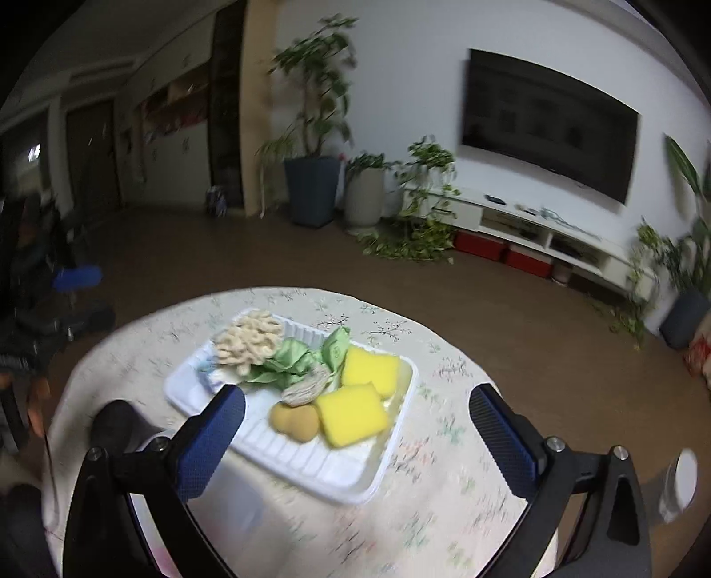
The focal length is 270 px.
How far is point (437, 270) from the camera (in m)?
1.550
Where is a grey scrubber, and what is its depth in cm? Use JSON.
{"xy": [307, 387], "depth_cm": 26.1}
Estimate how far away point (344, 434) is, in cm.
25.4
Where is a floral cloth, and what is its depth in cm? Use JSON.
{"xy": [445, 511], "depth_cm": 20.6}
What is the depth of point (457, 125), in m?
1.459
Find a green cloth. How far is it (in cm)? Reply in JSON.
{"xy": [293, 360], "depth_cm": 27.1}
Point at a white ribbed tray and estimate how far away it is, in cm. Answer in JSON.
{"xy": [311, 463], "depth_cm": 24.9}
